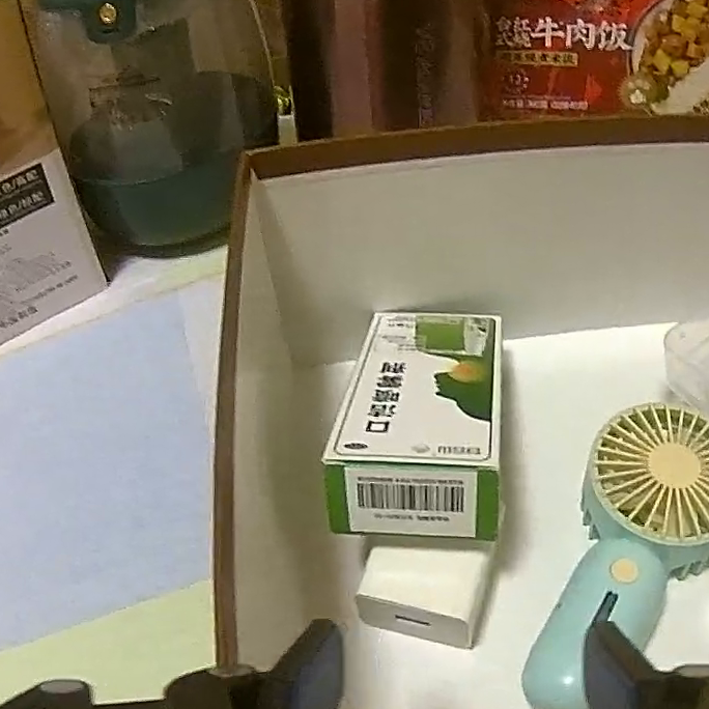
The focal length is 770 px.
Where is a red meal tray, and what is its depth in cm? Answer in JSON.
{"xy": [643, 39], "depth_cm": 41.6}
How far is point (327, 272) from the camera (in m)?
0.308
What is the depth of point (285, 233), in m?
0.289
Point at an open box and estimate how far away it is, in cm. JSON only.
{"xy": [693, 205], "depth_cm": 30.8}
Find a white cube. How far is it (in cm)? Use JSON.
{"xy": [419, 606], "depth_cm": 25.2}
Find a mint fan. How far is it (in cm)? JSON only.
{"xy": [643, 517], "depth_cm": 26.5}
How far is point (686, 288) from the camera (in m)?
0.350
